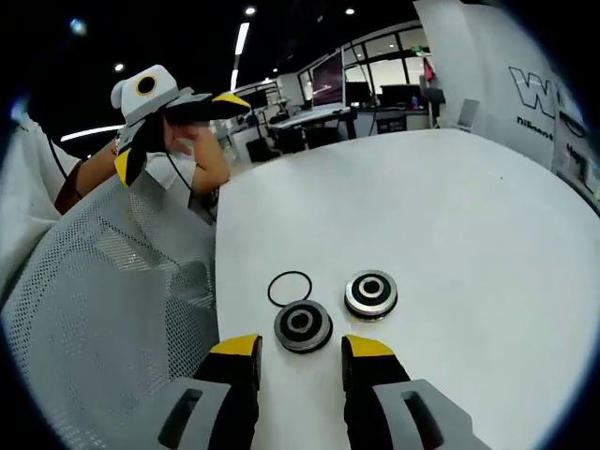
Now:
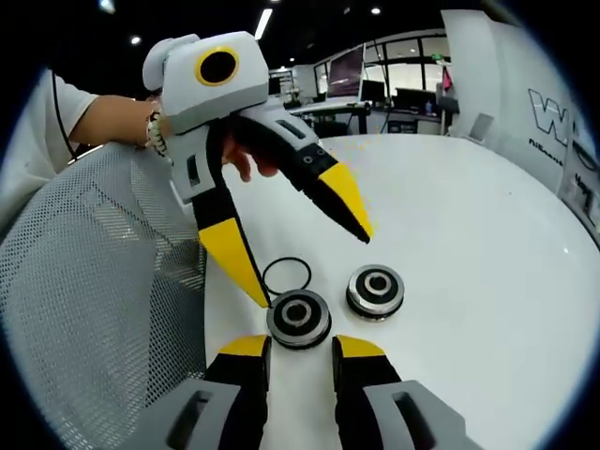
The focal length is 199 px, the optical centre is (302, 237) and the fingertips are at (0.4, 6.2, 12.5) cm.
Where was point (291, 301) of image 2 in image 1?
[294, 311]
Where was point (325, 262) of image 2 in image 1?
[323, 272]
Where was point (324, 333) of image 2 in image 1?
[326, 336]
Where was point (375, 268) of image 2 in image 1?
[368, 273]
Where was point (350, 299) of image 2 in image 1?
[347, 304]
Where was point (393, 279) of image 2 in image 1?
[385, 282]
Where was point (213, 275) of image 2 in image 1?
[222, 293]
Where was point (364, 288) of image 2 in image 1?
[359, 292]
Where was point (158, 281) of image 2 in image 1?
[172, 303]
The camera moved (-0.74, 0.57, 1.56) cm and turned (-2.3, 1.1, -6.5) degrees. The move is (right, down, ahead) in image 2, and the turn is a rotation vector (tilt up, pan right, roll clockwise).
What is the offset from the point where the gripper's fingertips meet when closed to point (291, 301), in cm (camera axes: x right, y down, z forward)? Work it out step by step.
Match in image 1: (294, 311)
Lens distortion: small
Without the rotation = (294, 311) rotated by (2.3, -1.1, 6.5) degrees = (283, 301)
Shift in x = 283 − 291 = -8 px, too small to triangulate
Depth ≈ 13.2 cm
Right of the camera ≈ -0.8 cm
Down from the camera ≈ 4.4 cm
Offset = (right, down, depth) − fingertips = (-0.8, 4.4, 13.2) − (0.4, 6.2, 12.5) = (-1.2, -1.8, 0.7) cm
Is that point where the fingertips would close? maybe
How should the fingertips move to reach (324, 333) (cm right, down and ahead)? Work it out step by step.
Match in image 1: (326, 336)
Lens distortion: small
Without the rotation = (326, 336) rotated by (2.3, -1.1, 6.5) degrees = (311, 328)
Shift in x = 311 − 324 = -13 px
Pixels from centre = 311 − 302 = 9 px
Depth = (focal length × move right − pixels from centre × move ahead) ÷ shift = (199 × (-0.74) − 9 × 1.56) ÷ (-13) = (-147.26 − 14.04) ÷ (-13) = -161.3 ÷ (-13) = 12.4 cm
Right of the camera ≈ 1.5 cm
Down from the camera ≈ 6.5 cm
Offset = (right, down, depth) − fingertips = (1.5, 6.5, 12.4) − (0.4, 6.2, 12.5) = (1.1, 0.3, -0.1) cm
Is that point where the fingertips would close? yes
